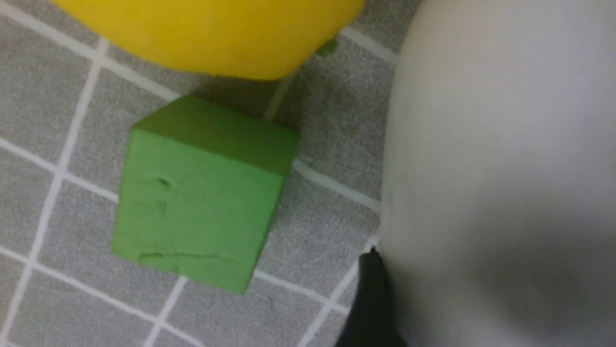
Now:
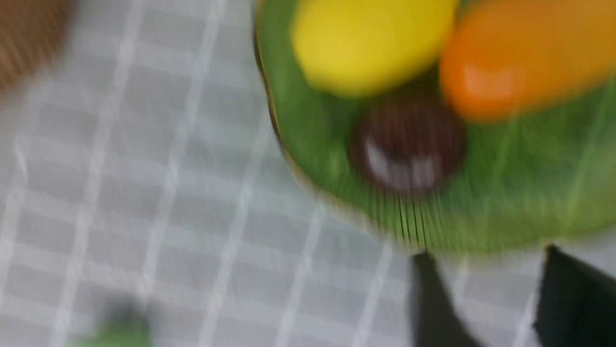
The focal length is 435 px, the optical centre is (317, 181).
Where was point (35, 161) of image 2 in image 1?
out of view
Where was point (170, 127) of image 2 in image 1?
out of view
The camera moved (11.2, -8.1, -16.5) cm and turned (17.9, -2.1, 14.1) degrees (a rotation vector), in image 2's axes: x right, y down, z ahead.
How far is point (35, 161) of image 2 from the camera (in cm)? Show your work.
Same point in image 1: out of view, so can't triangulate
Estimated depth: about 31.4 cm
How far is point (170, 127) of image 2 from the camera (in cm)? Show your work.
Same point in image 1: out of view, so can't triangulate
Estimated depth: about 29.9 cm
